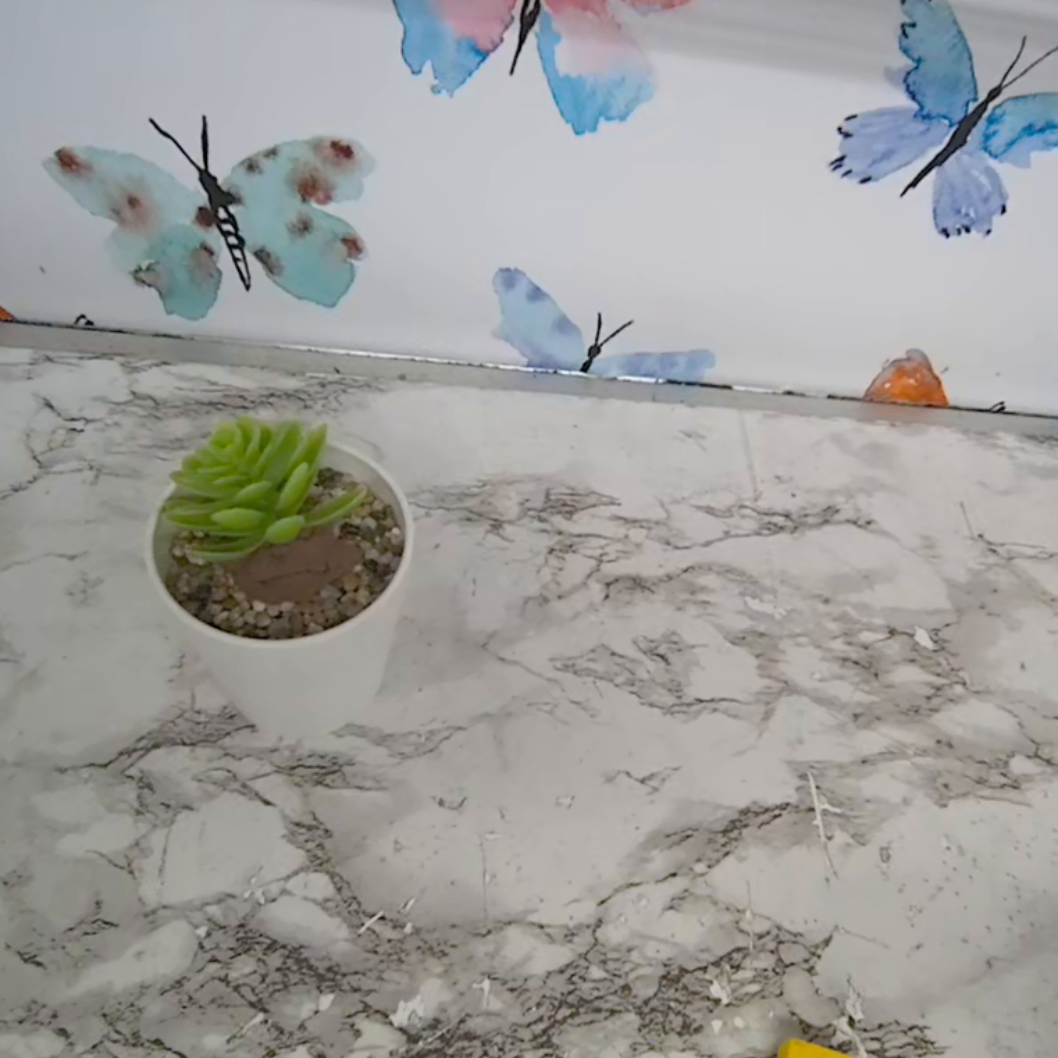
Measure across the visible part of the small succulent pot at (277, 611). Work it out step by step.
True size ~ 8.9 cm
Edge pixels: (151, 546), (399, 608)
Size in the image = sqrt((399 - 151)**2 + (608 - 546)**2) = 256 px
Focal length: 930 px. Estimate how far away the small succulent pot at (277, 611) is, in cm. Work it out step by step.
Distance from the camera = focal length * true size / size in the image = 930 * 8.9 / 256 = 32.3 cm
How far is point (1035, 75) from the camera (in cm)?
44.8
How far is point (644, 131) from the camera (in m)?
0.454
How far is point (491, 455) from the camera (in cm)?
48.6
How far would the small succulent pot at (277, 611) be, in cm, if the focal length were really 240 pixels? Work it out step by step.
Distance from the camera = focal length * true size / size in the image = 240 * 8.9 / 256 = 8.3 cm
